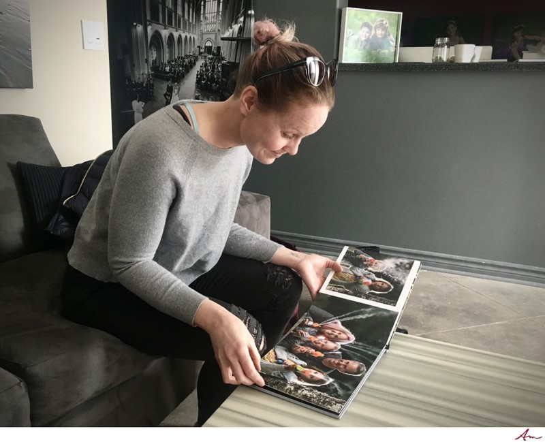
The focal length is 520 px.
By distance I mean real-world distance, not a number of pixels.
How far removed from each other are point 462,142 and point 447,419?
181 centimetres

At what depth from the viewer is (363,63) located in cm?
245

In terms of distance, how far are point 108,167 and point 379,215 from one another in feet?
5.64

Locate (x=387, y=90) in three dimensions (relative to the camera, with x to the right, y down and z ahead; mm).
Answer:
(545, -614, 2449)

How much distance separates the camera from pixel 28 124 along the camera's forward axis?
5.48ft

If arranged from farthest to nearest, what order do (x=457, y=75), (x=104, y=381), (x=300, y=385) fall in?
(x=457, y=75), (x=104, y=381), (x=300, y=385)

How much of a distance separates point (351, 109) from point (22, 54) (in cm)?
145

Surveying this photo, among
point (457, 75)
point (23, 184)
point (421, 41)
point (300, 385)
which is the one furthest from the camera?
point (421, 41)

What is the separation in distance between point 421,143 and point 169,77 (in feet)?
4.14

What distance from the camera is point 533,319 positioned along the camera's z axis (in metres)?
2.04

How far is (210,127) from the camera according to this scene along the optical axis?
108cm

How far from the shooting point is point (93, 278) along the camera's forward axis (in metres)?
1.13

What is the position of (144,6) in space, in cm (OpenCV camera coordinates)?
(-58, -98, 236)

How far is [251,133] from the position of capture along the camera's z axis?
103 centimetres

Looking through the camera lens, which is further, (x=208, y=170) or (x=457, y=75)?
(x=457, y=75)

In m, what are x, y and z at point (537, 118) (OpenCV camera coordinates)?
(1.16, -0.45, 2.26)

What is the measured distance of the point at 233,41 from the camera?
2.66m

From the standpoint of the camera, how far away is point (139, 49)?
2396mm

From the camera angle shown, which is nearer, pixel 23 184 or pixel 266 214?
pixel 23 184

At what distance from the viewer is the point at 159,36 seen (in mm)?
2461

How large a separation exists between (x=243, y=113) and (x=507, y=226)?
1791 millimetres

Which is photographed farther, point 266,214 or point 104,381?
point 266,214

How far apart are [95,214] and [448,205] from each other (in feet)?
5.97
